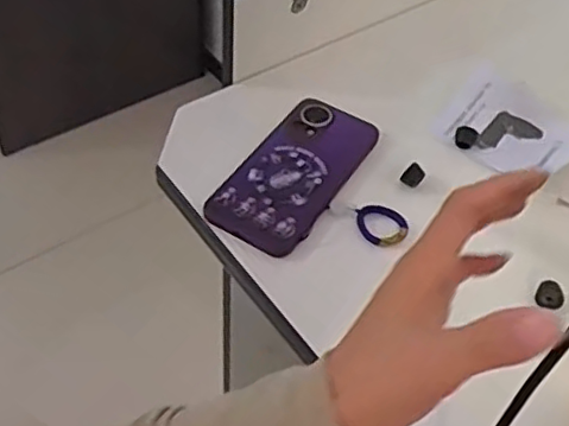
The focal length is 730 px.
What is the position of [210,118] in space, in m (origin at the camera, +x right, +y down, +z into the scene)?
(-0.066, -0.085, 0.644)

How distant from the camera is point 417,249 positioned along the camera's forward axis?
34.2 cm

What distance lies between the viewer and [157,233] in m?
1.640

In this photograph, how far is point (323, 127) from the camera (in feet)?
2.048

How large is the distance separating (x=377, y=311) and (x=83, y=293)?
1361 millimetres

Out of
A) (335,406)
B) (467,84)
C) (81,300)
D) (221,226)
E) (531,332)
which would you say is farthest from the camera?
(81,300)

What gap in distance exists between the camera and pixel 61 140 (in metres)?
1.649

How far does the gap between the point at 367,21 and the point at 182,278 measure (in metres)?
1.100

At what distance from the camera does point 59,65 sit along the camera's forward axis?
1.504 m

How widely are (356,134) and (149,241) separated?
1089 mm

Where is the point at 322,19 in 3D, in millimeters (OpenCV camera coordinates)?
(36, -183, 677)

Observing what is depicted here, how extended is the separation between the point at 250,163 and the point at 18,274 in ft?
3.441

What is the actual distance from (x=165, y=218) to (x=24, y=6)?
0.550 m

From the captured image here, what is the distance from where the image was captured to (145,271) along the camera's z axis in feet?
5.459

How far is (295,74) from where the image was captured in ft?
2.262

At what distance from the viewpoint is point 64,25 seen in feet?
4.732

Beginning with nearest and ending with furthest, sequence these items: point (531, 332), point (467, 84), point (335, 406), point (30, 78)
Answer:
1. point (531, 332)
2. point (335, 406)
3. point (467, 84)
4. point (30, 78)

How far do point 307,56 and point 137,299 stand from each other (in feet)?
3.625

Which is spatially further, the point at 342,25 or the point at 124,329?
the point at 124,329

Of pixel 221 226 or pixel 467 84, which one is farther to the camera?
pixel 467 84

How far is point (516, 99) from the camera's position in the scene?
641mm

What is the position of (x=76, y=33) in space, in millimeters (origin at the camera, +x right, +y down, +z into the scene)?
(-431, -371, 1487)

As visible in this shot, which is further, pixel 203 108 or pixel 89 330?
pixel 89 330
